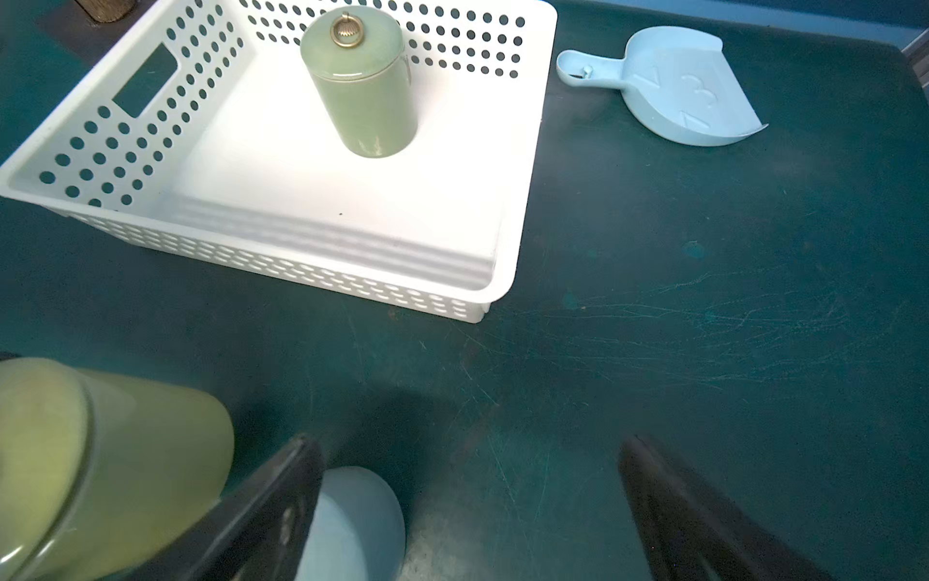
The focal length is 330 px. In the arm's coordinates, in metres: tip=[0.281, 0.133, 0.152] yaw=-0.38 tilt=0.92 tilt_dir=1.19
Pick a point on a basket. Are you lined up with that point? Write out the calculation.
Basket: pixel (188, 150)
Going straight down, the gripper lands at: (473, 456)
Gap right in the image ≈ -0.274 m
Gap up in the image ≈ 0.245 m
Image right, in the arm's axes = (cos(yaw), sin(yaw)) = (cos(-0.38), sin(-0.38)) = (0.929, -0.371)
Image up, in the arm's axes = (-sin(yaw), cos(yaw)) = (0.371, 0.929)
Move = gap right × image right + gap up × image up = -0.274 × (0.929, -0.371) + 0.245 × (0.371, 0.929) = (-0.164, 0.329) m
New position = tip + move = (0.281, 0.133) + (-0.164, 0.329) = (0.117, 0.462) m
Length of the move = √((-0.164)² + 0.329²) = 0.368 m
Lined up (within 0.02 m)? 0.368 ≥ 0.02, so no
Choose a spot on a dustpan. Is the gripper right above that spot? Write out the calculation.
Dustpan: pixel (679, 85)
Going straight down, the gripper lands at: (473, 456)
Gap right in the image ≈ 0.223 m
Gap up in the image ≈ 0.331 m
Image right, in the arm's axes = (cos(yaw), sin(yaw)) = (cos(-0.38), sin(-0.38)) = (0.929, -0.371)
Image up, in the arm's axes = (-sin(yaw), cos(yaw)) = (0.371, 0.929)
Move = gap right × image right + gap up × image up = 0.223 × (0.929, -0.371) + 0.331 × (0.371, 0.929) = (0.330, 0.225) m
New position = tip + move = (0.281, 0.133) + (0.330, 0.225) = (0.611, 0.358) m
Length of the move = √(0.330² + 0.225²) = 0.399 m
Lined up (within 0.02 m)? 0.399 ≥ 0.02, so no
